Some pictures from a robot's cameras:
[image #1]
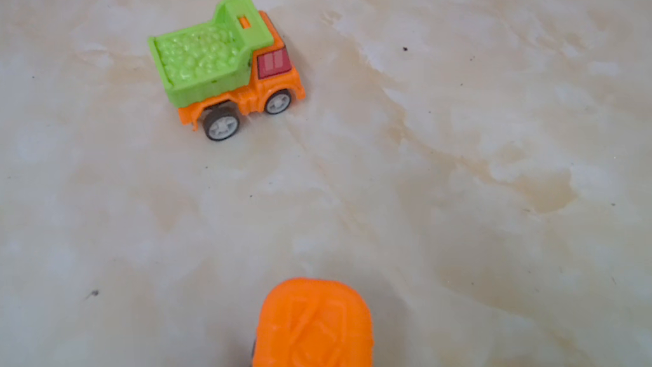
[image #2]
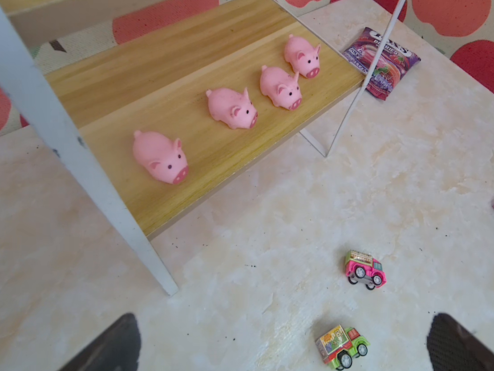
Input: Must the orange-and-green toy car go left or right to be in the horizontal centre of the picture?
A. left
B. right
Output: A. left
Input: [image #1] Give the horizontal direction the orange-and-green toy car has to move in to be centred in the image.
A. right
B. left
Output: A. right
